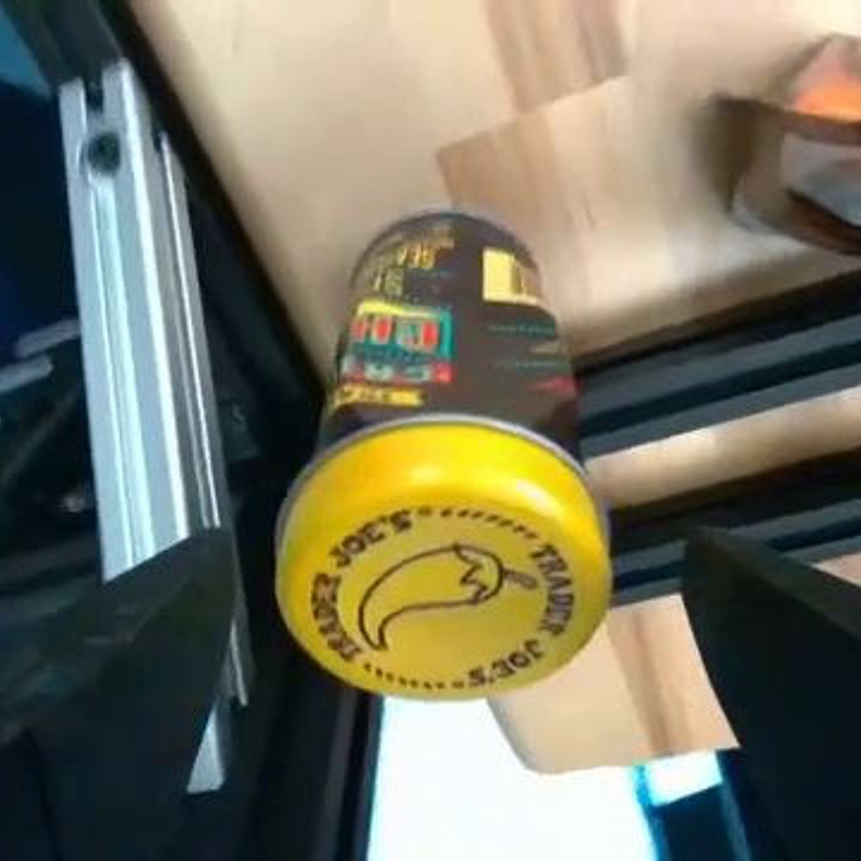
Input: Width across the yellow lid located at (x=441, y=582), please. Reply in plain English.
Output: The yellow lid located at (x=441, y=582) is roughly 4.5 centimeters across.
